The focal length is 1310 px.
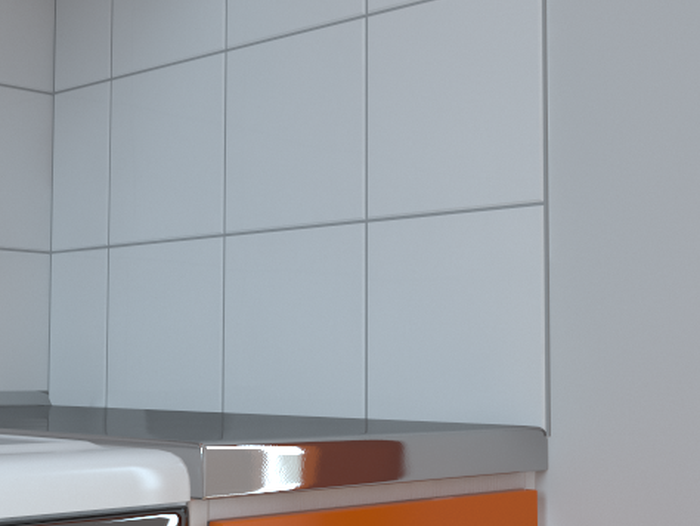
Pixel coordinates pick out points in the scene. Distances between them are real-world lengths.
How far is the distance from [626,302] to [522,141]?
16 cm

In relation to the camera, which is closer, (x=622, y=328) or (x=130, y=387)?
(x=622, y=328)

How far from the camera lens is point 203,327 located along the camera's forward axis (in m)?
1.31

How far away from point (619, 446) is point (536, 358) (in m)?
0.10

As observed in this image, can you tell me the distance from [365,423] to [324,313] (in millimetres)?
166

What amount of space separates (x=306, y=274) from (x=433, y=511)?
349mm

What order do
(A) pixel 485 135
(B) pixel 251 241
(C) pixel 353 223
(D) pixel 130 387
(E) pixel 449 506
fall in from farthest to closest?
(D) pixel 130 387 → (B) pixel 251 241 → (C) pixel 353 223 → (A) pixel 485 135 → (E) pixel 449 506

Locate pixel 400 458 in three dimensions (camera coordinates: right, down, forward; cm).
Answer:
(3, 13, 91)

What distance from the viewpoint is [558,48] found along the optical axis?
106cm

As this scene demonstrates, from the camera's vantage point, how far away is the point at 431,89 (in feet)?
3.72

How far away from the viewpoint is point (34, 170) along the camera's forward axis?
4.88 feet

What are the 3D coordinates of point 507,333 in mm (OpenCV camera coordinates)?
(126, 57, 1066)

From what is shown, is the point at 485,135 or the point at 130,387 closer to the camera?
the point at 485,135

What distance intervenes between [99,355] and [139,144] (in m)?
0.24

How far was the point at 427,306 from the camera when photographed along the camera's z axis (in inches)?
44.2

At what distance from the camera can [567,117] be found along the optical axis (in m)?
1.05

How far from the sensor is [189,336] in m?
1.32

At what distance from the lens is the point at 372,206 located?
117cm

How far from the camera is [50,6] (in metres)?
1.52

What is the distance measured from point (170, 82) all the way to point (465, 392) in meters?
0.50

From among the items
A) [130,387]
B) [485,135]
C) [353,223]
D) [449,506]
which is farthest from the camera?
[130,387]

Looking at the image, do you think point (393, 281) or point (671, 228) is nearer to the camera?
point (671, 228)

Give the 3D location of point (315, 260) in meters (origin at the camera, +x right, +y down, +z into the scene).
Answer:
(-0.03, 0.00, 1.21)
